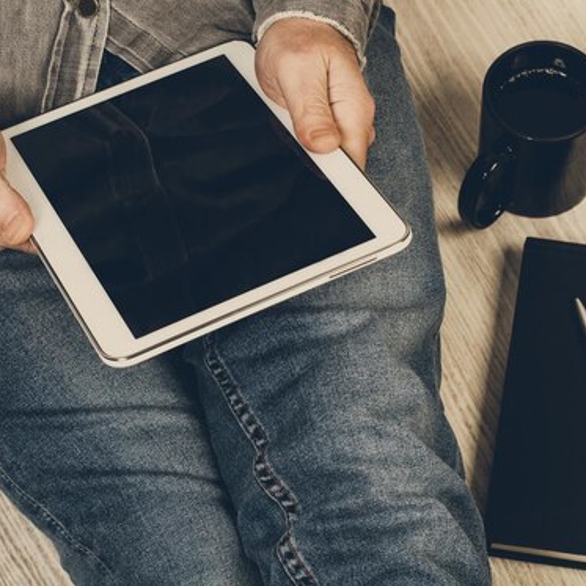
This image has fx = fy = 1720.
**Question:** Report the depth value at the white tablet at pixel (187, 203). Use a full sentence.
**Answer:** Relative to the camera, the white tablet at pixel (187, 203) sits at a depth of 103.5 centimeters.

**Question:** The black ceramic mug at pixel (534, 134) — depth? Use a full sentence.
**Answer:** The camera is separated from the black ceramic mug at pixel (534, 134) by 111.5 centimeters.

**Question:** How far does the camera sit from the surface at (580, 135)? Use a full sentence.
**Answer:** The range from the camera to the surface at (580, 135) is 111.1 centimeters.

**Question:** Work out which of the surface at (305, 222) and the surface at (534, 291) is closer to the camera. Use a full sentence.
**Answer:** Of the surface at (305, 222) and the surface at (534, 291), the lower depth value goes to the surface at (305, 222).

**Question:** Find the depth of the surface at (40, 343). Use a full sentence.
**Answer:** The distance between the lens and the surface at (40, 343) is 106.8 centimeters.

